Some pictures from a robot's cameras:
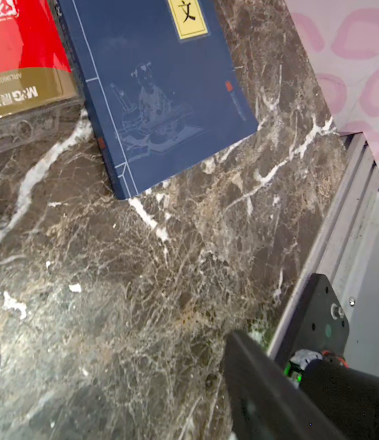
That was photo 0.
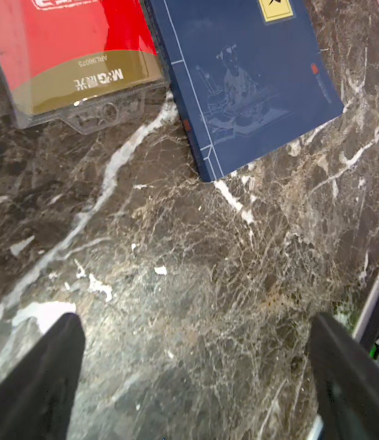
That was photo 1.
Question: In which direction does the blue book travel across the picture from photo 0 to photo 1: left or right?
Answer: right

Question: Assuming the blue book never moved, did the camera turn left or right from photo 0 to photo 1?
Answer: left

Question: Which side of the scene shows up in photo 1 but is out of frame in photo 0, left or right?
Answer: left

